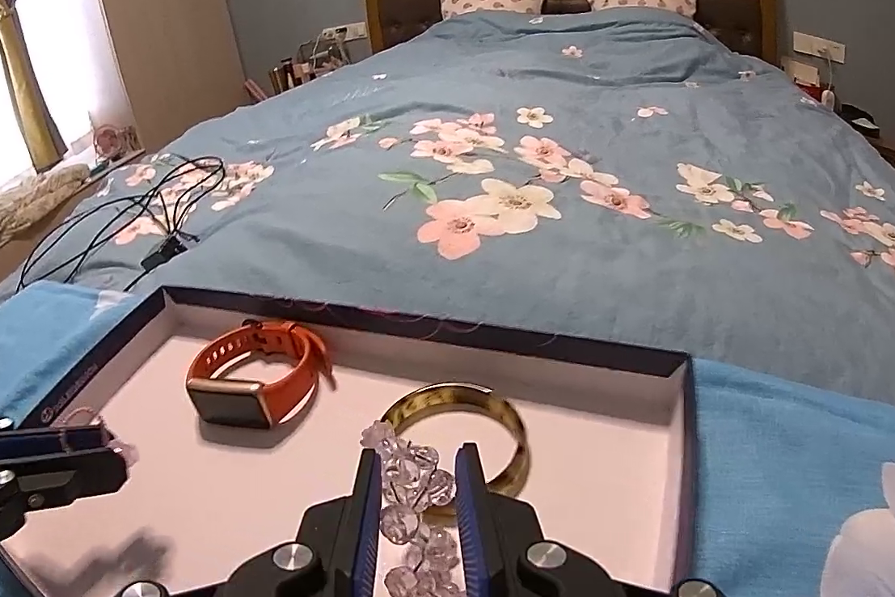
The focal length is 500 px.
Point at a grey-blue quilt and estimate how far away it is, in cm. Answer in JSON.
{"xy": [621, 177], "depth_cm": 60.1}
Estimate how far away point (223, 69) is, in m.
2.377
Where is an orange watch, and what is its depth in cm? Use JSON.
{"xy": [239, 404], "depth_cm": 21.2}
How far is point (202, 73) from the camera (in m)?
2.250
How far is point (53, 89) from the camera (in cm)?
177.5
